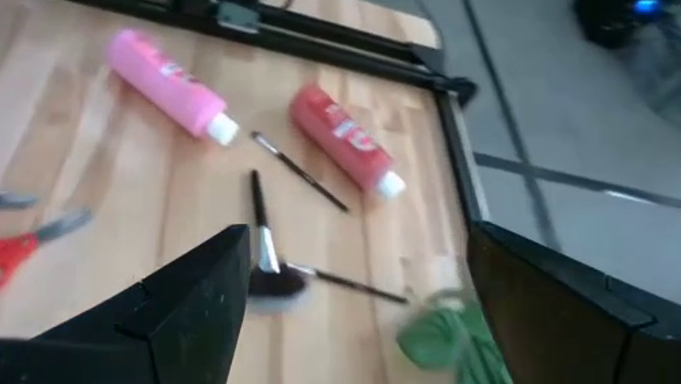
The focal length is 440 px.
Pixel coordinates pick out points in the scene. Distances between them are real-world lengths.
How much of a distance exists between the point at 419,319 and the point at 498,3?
305.8cm

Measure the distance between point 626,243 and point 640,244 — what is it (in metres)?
0.096

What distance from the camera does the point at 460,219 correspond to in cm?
56.1

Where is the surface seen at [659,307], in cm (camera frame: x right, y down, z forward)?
(4.9, 1.8, 7.0)

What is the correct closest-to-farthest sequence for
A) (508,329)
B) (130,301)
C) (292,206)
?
1. (130,301)
2. (508,329)
3. (292,206)

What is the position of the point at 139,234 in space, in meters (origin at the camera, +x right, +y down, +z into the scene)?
(-0.185, 0.038, 0.402)

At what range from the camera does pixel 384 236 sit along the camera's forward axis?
0.505m

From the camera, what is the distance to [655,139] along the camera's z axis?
2717 millimetres

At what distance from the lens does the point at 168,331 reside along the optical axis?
6.3 centimetres

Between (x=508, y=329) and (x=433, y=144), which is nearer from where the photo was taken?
(x=508, y=329)

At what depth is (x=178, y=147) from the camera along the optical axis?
465mm

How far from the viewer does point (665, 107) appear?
116.67 inches

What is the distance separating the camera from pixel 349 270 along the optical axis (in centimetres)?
46.4

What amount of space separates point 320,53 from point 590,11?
331.1cm

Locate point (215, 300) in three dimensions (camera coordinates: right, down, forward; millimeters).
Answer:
(-23, 20, 80)

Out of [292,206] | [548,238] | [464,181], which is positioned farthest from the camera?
[548,238]

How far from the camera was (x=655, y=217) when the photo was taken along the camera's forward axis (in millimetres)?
2266

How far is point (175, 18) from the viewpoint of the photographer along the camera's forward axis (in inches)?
21.49

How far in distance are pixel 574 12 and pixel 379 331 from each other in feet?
11.975

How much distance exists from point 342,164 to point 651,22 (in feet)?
11.627

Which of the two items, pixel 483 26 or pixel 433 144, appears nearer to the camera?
pixel 433 144

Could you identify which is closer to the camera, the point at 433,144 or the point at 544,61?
the point at 433,144

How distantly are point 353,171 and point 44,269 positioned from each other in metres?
0.311
